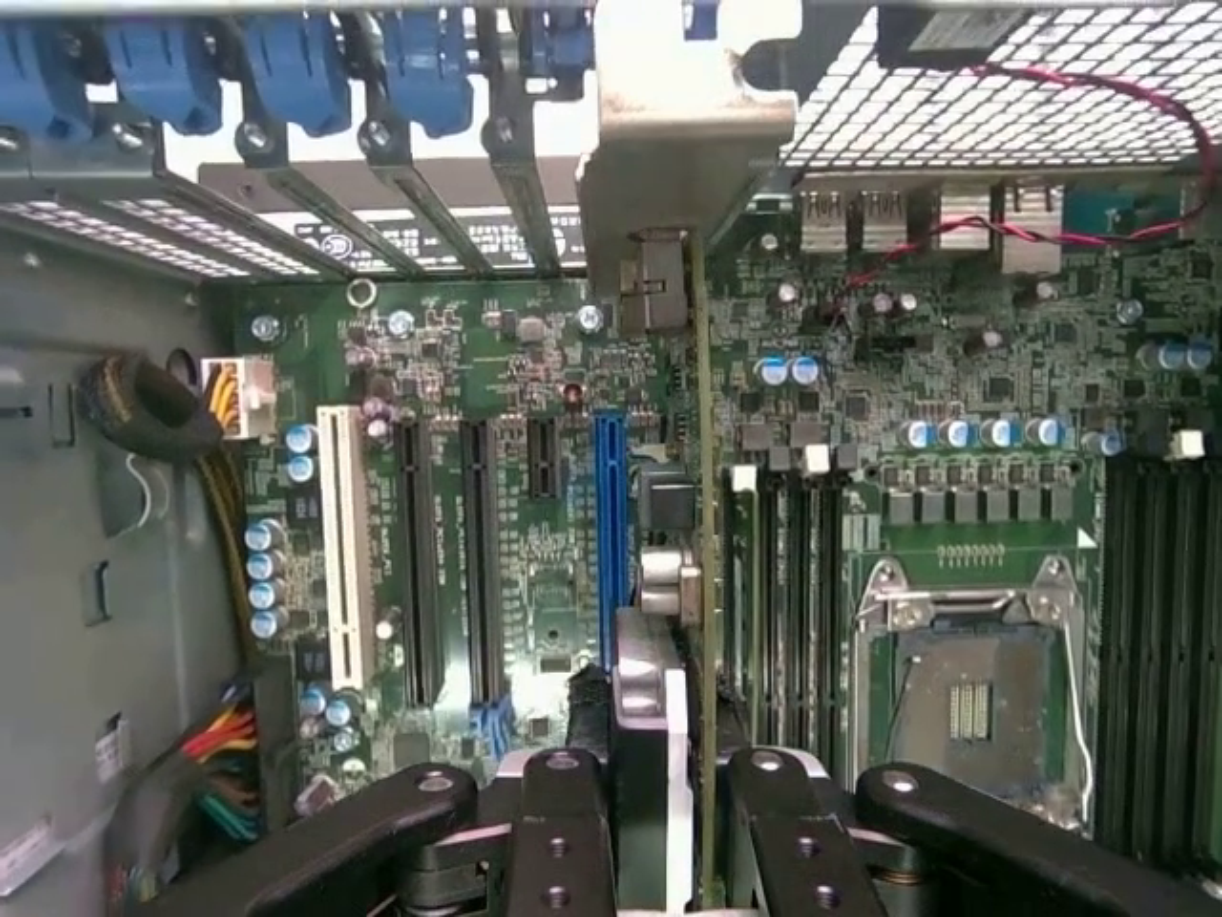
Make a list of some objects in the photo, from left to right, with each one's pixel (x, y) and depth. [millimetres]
blue plastic clip: [42, 94], 110 mm
blue plastic clip: [163, 67], 108 mm
blue plastic clip: [298, 71], 108 mm
white expansion slot: [348, 554], 225 mm
black expansion slot: [421, 629], 237 mm
blue plastic clip: [424, 50], 108 mm
black memory slot: [484, 602], 237 mm
black expansion slot: [543, 446], 227 mm
blue plastic clip: [558, 42], 113 mm
blue expansion slot: [610, 426], 229 mm
black memory slot: [768, 532], 235 mm
black memory slot: [800, 600], 238 mm
black memory slot: [829, 631], 238 mm
green computer motherboard: [911, 535], 239 mm
black memory slot: [1121, 547], 239 mm
black expansion slot: [1161, 621], 243 mm
black memory slot: [1182, 593], 242 mm

